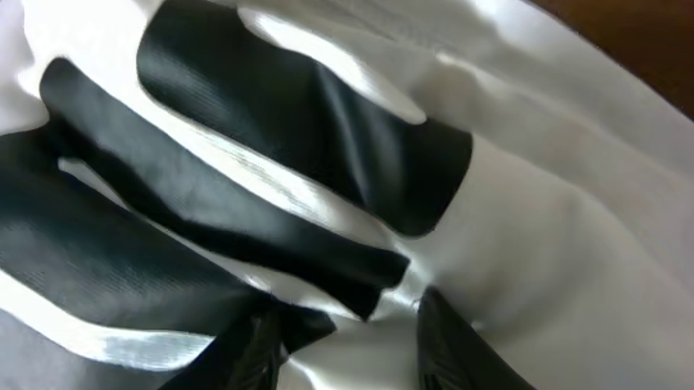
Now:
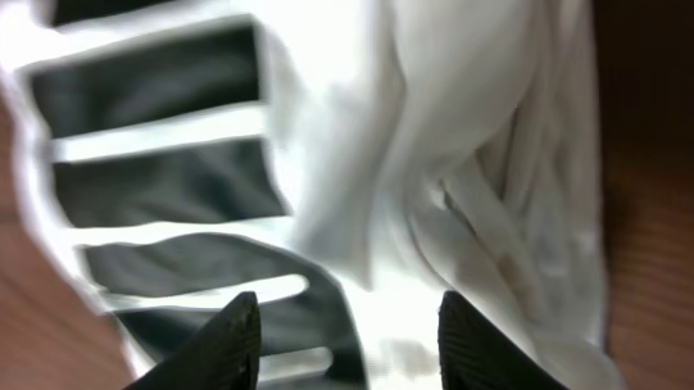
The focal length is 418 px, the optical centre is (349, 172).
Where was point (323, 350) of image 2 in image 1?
out of view
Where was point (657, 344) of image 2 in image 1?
out of view
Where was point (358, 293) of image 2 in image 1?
out of view
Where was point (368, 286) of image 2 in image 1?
out of view
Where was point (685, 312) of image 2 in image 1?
out of view
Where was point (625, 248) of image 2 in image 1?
out of view
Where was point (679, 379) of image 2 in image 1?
out of view
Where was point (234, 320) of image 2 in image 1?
on the gripper
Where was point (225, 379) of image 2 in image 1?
on the gripper
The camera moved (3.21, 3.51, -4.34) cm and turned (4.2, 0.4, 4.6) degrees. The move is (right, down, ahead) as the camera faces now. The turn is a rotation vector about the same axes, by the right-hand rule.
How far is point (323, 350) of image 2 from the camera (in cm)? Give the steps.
In image 1: out of view, so can't triangulate
Depth by eye ≈ 14.2 cm
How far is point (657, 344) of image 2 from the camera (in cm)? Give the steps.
In image 1: out of view, so can't triangulate
Depth by eye ≈ 13.1 cm
